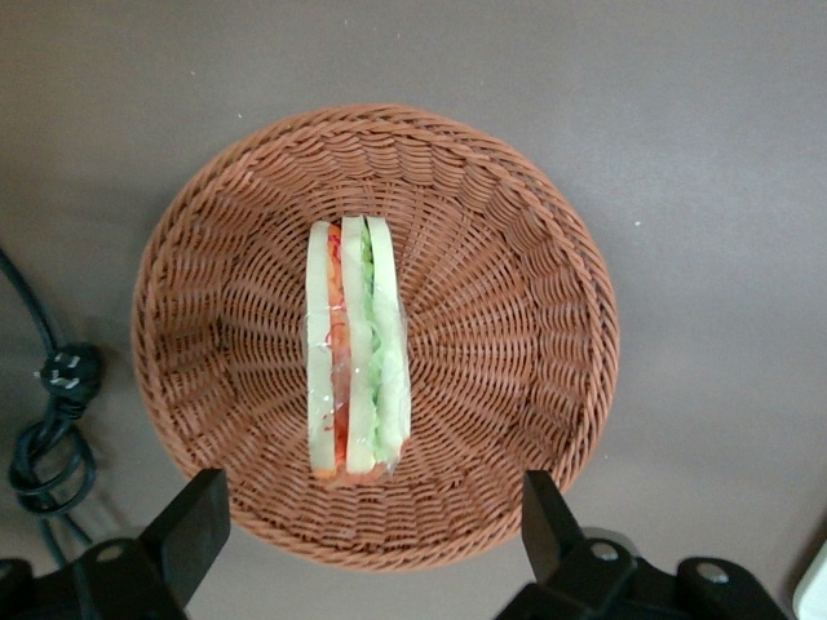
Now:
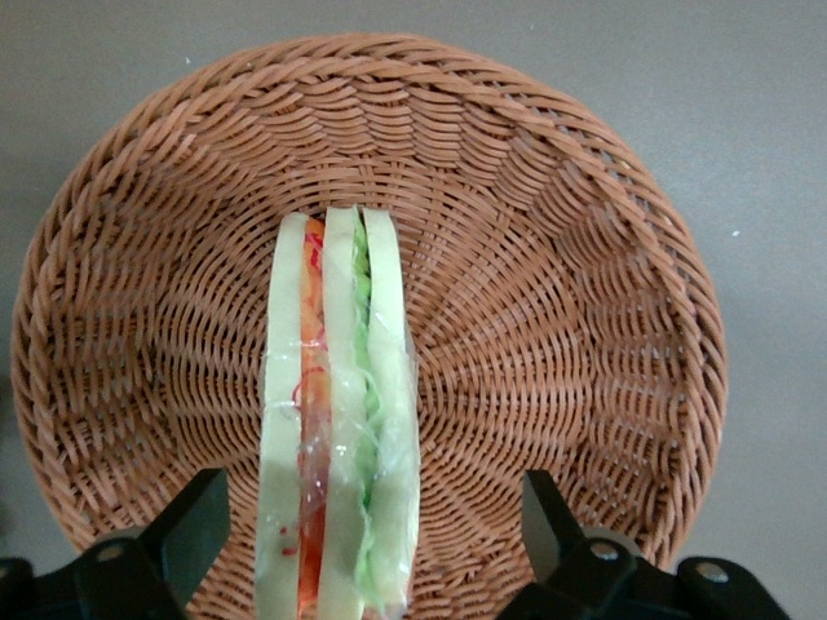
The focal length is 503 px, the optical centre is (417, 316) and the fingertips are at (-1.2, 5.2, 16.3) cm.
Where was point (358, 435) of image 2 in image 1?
[368, 361]
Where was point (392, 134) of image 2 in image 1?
[385, 165]
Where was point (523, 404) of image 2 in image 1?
[487, 352]
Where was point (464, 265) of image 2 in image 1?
[439, 253]
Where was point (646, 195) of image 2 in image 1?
[555, 203]
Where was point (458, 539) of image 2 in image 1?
[445, 456]
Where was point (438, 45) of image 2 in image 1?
[412, 110]
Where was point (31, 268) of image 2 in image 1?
[146, 265]
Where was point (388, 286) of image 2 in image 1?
[385, 268]
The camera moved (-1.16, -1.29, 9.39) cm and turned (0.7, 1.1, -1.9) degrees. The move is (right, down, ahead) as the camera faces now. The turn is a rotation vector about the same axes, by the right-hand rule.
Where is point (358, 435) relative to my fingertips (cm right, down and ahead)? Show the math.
Match in image 1: (368, 361)
Lens distortion: small
With the camera's turn undone = (368, 361) rotated by (-0.7, -1.1, 1.9) degrees = (357, 365)
Disparity in y = 365 − 435 = -70 px
Pixels from centre = 365 − 316 = 49 px
Depth = (focal length × move down − pixels from centre × move ahead) / disparity = (503 × (-1.29) − 49 × 9.39) / (-70) = (-648.87 − 460.11) / (-70) = -1108.98 / (-70) = 15.8 cm
Right of the camera = (x − centre x) × depth / focal length = (358 − 417) × 15.8 / 503 = -1.9 cm
Down from the camera = (y − centre y) × depth / focal length = (435 − 316) × 15.8 / 503 = 3.7 cm
From the fingertips = (right, down, depth) − fingertips = (-1.9, 3.7, 15.8) − (-1.2, 5.2, 16.3) = (-0.7, -1.5, -0.5) cm
Is that point where the fingertips would close? maybe
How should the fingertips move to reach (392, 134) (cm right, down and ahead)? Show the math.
Match in image 1: (385, 165)
Lens distortion: small
With the camera's turn undone = (385, 165) rotated by (-0.7, -1.1, 1.9) degrees = (380, 170)
Disparity in y = 170 − 134 = 36 px
Pixels from centre = 170 − 316 = -146 px
Depth = (focal length × move down − pixels from centre × move ahead) / disparity = (503 × (-1.29) − (-146) × 9.39) / 36 = (-648.87 − (-1370.94)) / 36 = 722.07 / 36 = 20.1 cm
Right of the camera = (x − centre x) × depth / focal length = (392 − 417) × 20.1 / 503 = -1.0 cm
Down from the camera = (y − centre y) × depth / focal length = (134 − 316) × 20.1 / 503 = -7.3 cm
From the fingertips = (right, down, depth) − fingertips = (-1.0, -7.3, 20.1) − (-1.2, 5.2, 16.3) = (0.2, -12.5, 3.8) cm
Is that point where the fingertips would close? no
